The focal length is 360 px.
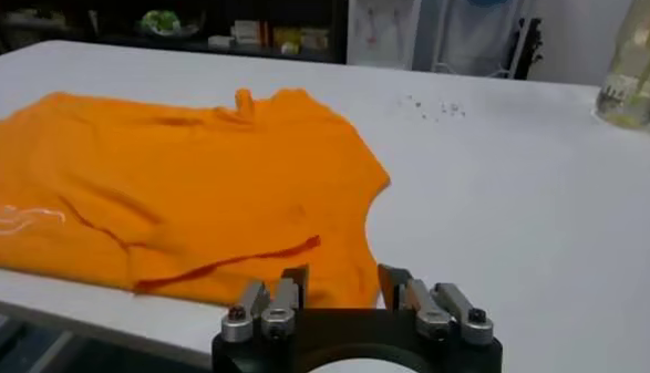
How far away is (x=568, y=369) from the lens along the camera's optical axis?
0.24 metres

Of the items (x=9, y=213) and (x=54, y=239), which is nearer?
(x=54, y=239)

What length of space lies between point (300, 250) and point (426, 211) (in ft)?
0.45

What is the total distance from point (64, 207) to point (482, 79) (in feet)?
2.18

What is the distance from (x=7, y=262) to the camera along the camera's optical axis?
305 mm

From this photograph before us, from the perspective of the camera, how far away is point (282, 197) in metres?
0.38

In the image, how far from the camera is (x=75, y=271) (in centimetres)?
29.7

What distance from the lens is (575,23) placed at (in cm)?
167.9

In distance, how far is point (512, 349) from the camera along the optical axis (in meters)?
0.25

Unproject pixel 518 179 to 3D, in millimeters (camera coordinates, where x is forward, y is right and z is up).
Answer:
(412, 222, 8)

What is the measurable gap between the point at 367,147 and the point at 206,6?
1.99m

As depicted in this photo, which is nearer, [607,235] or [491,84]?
[607,235]

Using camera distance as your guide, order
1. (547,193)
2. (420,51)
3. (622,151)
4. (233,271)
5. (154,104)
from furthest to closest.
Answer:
(420,51), (154,104), (622,151), (547,193), (233,271)

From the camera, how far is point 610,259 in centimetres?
31.6

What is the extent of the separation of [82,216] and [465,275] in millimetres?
364

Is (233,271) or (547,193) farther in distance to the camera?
(547,193)

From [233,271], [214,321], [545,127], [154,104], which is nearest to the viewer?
[214,321]

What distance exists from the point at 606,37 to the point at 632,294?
6.310 feet

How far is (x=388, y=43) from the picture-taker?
160.2 cm

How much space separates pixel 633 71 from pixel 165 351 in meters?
0.63

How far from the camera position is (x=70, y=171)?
1.379 ft

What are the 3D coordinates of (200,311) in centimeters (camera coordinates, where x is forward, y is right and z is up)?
(27.6, -9.5, -9.5)

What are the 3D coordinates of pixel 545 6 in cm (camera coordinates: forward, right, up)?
(166.9, 102.5, 83.9)
